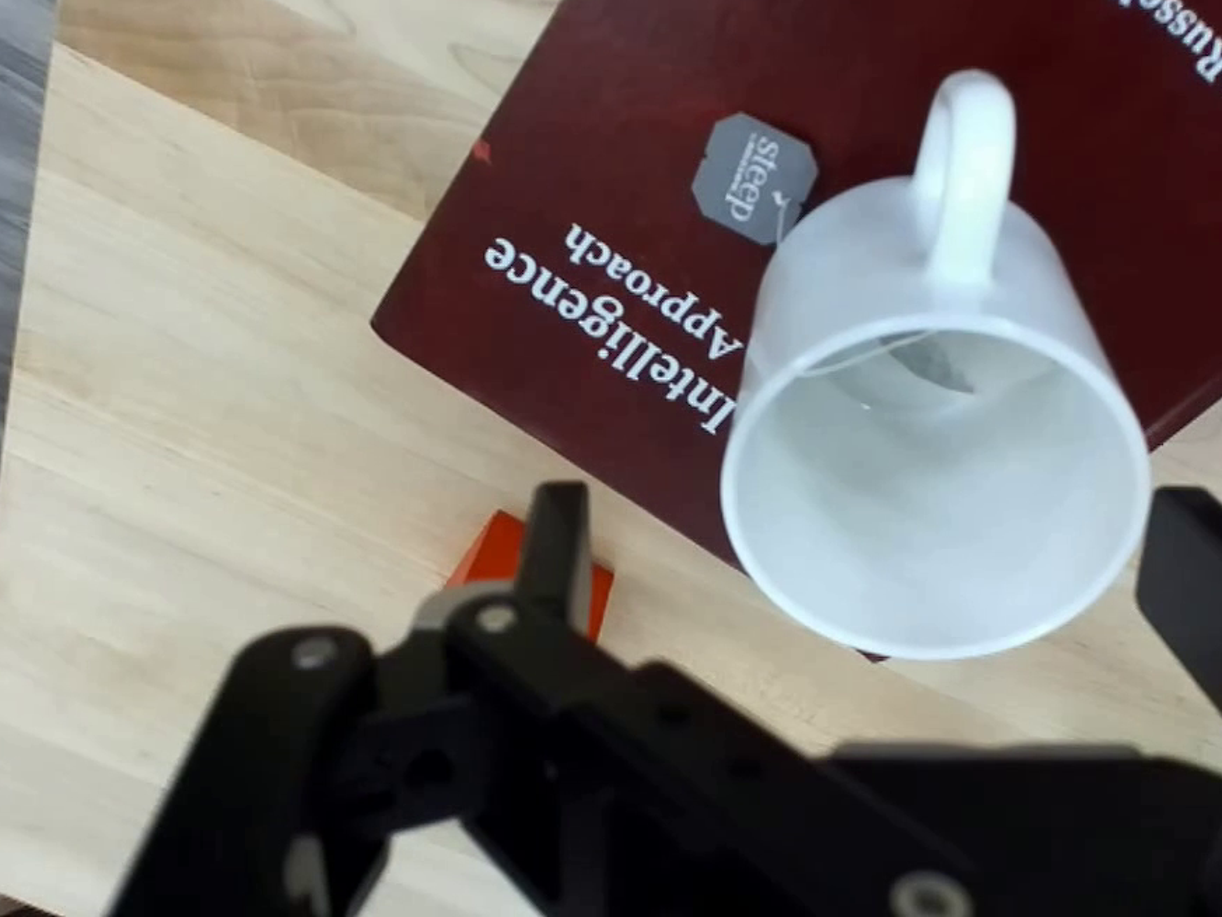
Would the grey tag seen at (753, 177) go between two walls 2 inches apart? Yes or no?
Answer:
yes
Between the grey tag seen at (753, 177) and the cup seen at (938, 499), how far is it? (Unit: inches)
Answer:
3.6 inches
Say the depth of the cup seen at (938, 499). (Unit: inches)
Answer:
Estimated at 9.6 inches.
